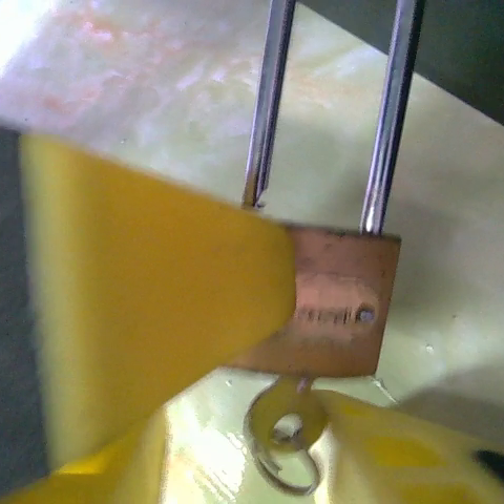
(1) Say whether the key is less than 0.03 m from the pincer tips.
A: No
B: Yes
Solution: B: Yes
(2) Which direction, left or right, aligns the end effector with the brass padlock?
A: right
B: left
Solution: A: right
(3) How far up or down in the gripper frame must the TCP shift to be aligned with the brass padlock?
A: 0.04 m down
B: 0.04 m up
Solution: B: 0.04 m up
